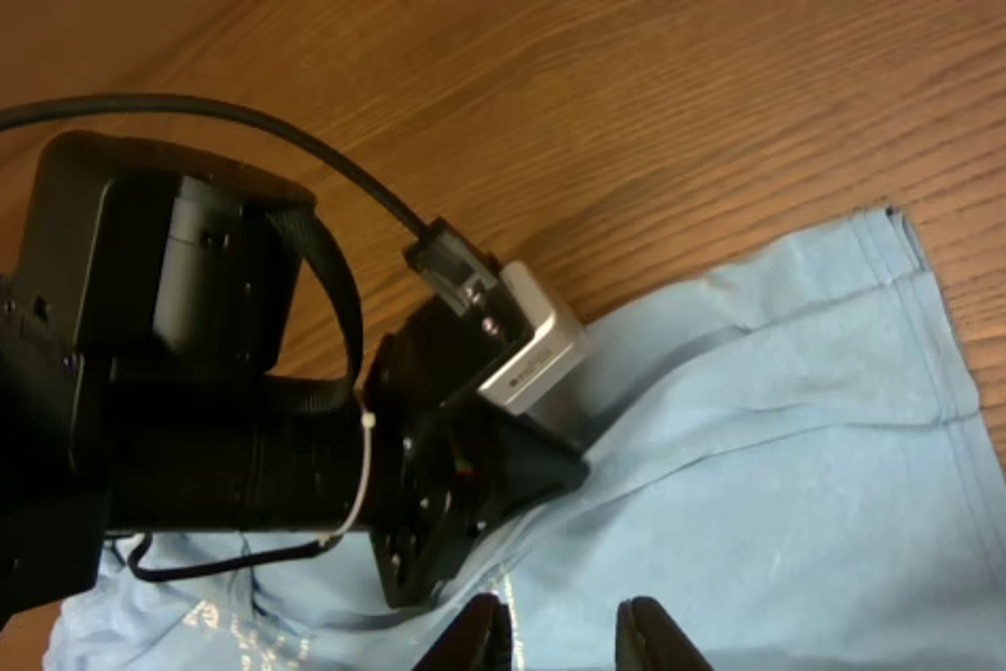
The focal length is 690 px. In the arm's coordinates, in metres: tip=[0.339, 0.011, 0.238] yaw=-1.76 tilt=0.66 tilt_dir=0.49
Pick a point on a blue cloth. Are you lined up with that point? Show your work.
Blue cloth: pixel (790, 506)
Spot straight below the gripper: (795, 489)
Error right in the picture: about -0.003 m
Error up in the picture: about -0.008 m
Picture right, in the arm's axes = (cos(yaw), sin(yaw)) = (cos(-1.76), sin(-1.76)) = (-0.188, -0.982)
Picture up, in the arm's axes = (-sin(yaw), cos(yaw)) = (0.982, -0.188)
Move = error right * picture right + error up * picture up = -0.003 * (-0.188, -0.982) + (-0.008) * (0.982, -0.188) = (-0.007, 0.004) m
Target = tip + move = (0.339, 0.011) + (-0.007, 0.004) = (0.332, 0.015) m
Distance to move = sqrt((-0.007)^2 + 0.004^2) = 0.008 m
Lined up (within 0.02 m)? 0.008 < 0.02, so yes
